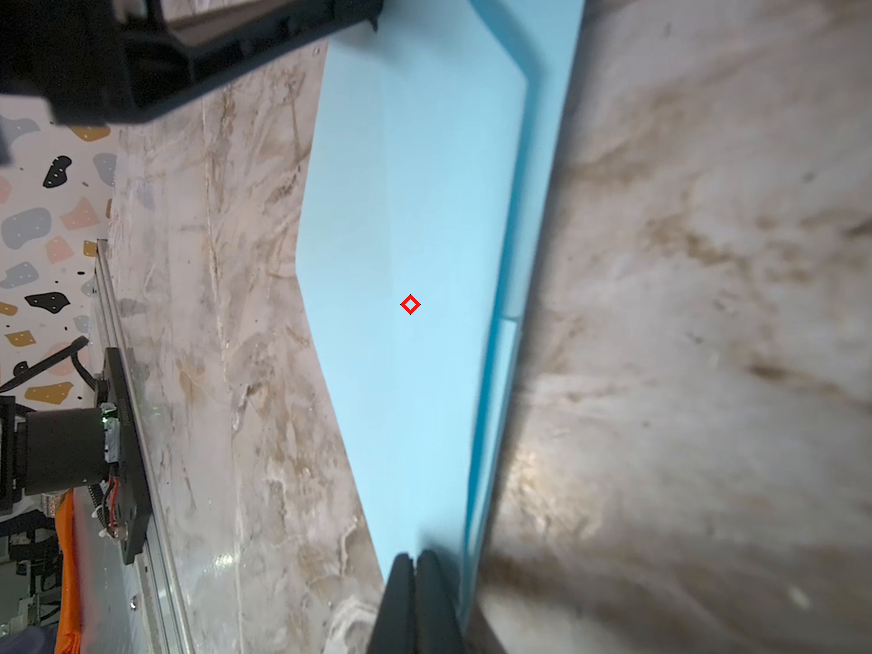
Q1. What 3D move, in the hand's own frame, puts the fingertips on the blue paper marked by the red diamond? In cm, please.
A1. 0.0 centimeters left, 5.1 centimeters up, 3.3 centimeters forward

